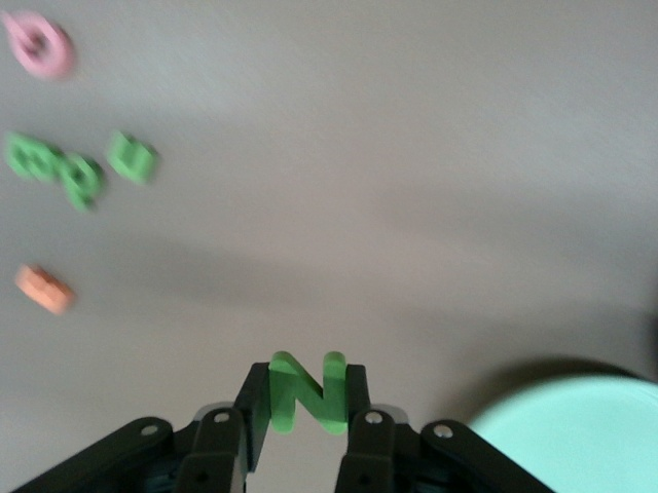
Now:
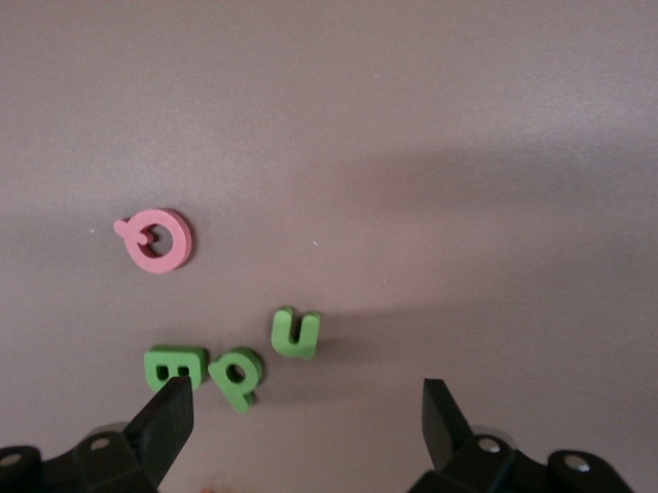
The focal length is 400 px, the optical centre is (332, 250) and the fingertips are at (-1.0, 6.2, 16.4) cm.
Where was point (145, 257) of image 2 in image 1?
[27, 58]
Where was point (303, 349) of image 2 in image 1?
[136, 175]
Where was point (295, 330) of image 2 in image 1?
[131, 156]
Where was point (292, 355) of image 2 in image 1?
[126, 177]
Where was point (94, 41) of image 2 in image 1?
out of view
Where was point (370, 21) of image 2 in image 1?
out of view
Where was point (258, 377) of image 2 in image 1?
[93, 182]
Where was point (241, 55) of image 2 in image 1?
out of view
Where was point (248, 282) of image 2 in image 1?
[103, 105]
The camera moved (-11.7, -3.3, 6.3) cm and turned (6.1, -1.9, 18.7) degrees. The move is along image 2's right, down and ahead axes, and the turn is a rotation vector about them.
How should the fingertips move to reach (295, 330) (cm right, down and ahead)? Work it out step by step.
In image 1: (131, 156)
Lens distortion: small
Corrected for the turn = (131, 156) rotated by (-6.1, 1.9, -18.7) degrees = (137, 265)
Disparity in x = 137 − 295 = -158 px
Pixels from centre = 137 − 332 = -195 px
Depth = (focal length × move right − pixels from centre × move ahead) ÷ disparity = (400 × (-11.7) − (-195) × 6.3) ÷ (-158) = (-4680 − (-1228.5)) ÷ (-158) = -3451.5 ÷ (-158) = 21.8 cm
Right of the camera = (x − centre x) × depth ÷ focal length = (295 − 332) × 21.8 ÷ 400 = -2.0 cm
Down from the camera = (y − centre y) × depth ÷ focal length = (330 − 250) × 21.8 ÷ 400 = 4.4 cm
From the fingertips = (right, down, depth) − fingertips = (-2.0, 4.4, 21.8) − (-1.0, 6.2, 16.4) = (-1.0, -1.8, 5.4) cm
Between the fingers? no
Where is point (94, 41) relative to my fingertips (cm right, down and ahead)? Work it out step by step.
In image 1: out of view, so can't triangulate
Depth ≈ 19.2 cm
Right of the camera ≈ -11.6 cm
Down from the camera ≈ -10.2 cm
From the fingertips = (right, down, depth) − fingertips = (-11.6, -10.2, 19.2) − (-1.0, 6.2, 16.4) = (-10.6, -16.4, 2.8) cm
Between the fingers? no
